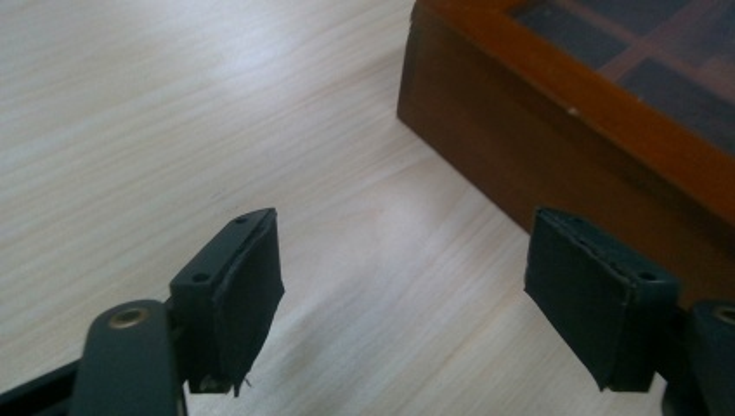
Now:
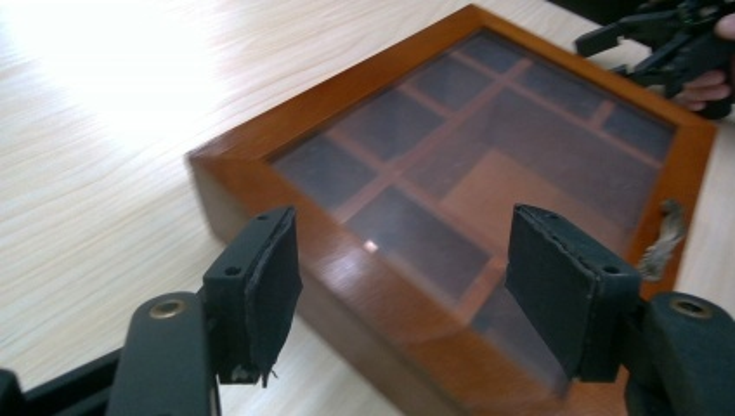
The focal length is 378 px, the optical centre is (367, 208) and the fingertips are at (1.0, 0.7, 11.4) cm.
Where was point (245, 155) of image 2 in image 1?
[480, 8]
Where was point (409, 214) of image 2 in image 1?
[674, 81]
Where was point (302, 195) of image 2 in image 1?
[559, 52]
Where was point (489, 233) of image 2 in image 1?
out of view
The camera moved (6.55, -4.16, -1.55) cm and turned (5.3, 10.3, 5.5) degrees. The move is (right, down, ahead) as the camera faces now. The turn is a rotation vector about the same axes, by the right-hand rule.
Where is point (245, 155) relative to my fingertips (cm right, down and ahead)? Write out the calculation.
In image 1: (480, 8)
Lens distortion: small
With the camera's turn undone = (480, 8) rotated by (-5.3, -10.3, -5.5) degrees = (389, 50)
Parallax in x = 389 - 245 = 144 px
Pixels from centre = 389 - 367 = 22 px
Depth = (focal length * move right - pixels from centre * move ahead) / parallax = (378 * 6.55 - 22 * (-1.55)) / 144 = (2475.9 - (-34.1)) / 144 = 2510 / 144 = 17.4 cm
Right of the camera = (x - centre x) * depth / focal length = (245 - 367) * 17.4 / 378 = -5.6 cm
Down from the camera = (y - centre y) * depth / focal length = (155 - 208) * 17.4 / 378 = -2.4 cm
Offset = (right, down, depth) - fingertips = (-5.6, -2.4, 17.4) - (1.0, 0.7, 11.4) = (-6.6, -3.1, 6.0) cm
Is that point where the fingertips would close? no
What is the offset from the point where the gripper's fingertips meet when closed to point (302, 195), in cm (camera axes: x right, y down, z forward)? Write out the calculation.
In image 1: (559, 52)
Lens distortion: small
With the camera's turn undone = (559, 52) rotated by (-5.3, -10.3, -5.5) degrees = (463, 87)
Parallax in x = 463 - 302 = 161 px
Pixels from centre = 463 - 367 = 96 px
Depth = (focal length * move right - pixels from centre * move ahead) / parallax = (378 * 6.55 - 96 * (-1.55)) / 161 = (2475.9 - (-148.8)) / 161 = 2624.7 / 161 = 16.3 cm
Right of the camera = (x - centre x) * depth / focal length = (302 - 367) * 16.3 / 378 = -2.8 cm
Down from the camera = (y - centre y) * depth / focal length = (195 - 208) * 16.3 / 378 = -0.6 cm
Offset = (right, down, depth) - fingertips = (-2.8, -0.6, 16.3) - (1.0, 0.7, 11.4) = (-3.8, -1.3, 4.9) cm
Is that point where the fingertips would close? no
